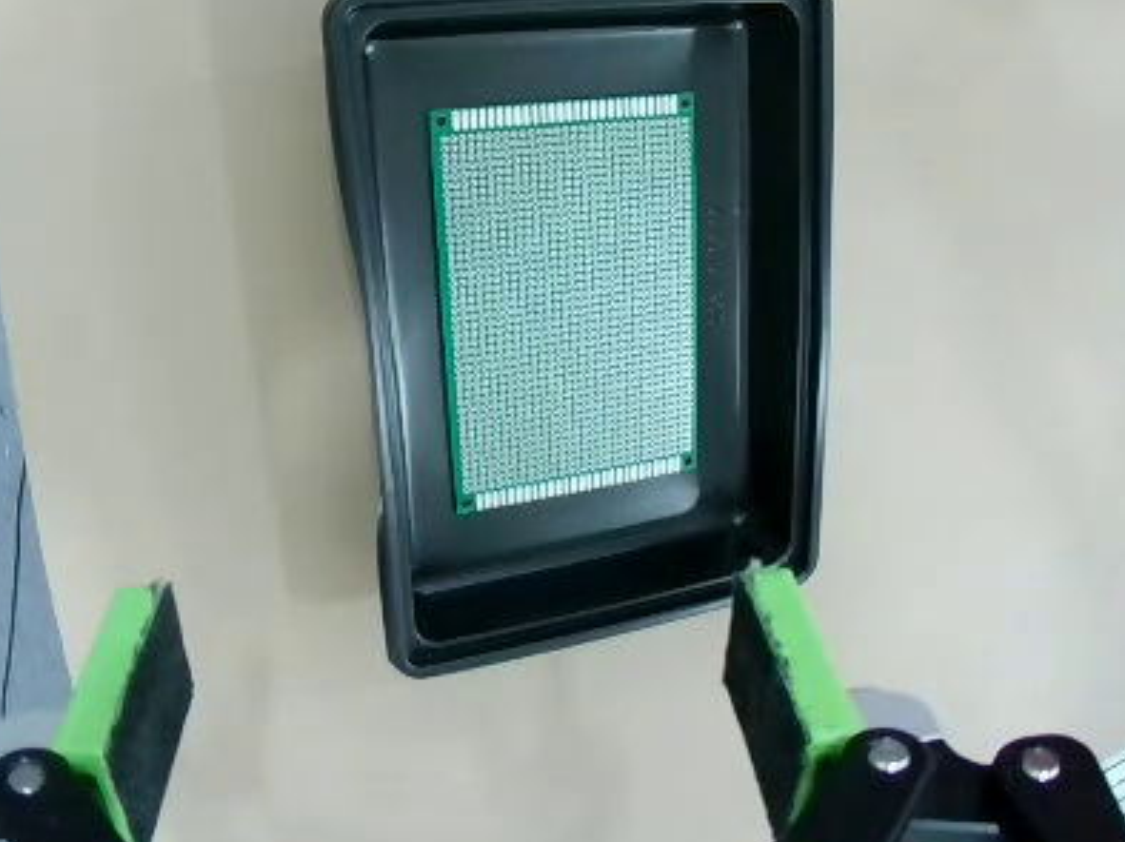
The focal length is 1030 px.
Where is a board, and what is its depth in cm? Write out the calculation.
Location: (569, 303)
Edge pixels: (561, 102), (583, 490)
Apparent size = sqrt((583 - 561)**2 + (490 - 102)**2) = 389 px
True size ~ 11.8 cm
Distance = focal length * true size / apparent size = 1030 * 11.8 / 389 = 31.2 cm
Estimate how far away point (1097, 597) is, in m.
0.412
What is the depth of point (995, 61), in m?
0.326
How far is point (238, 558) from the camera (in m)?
0.289
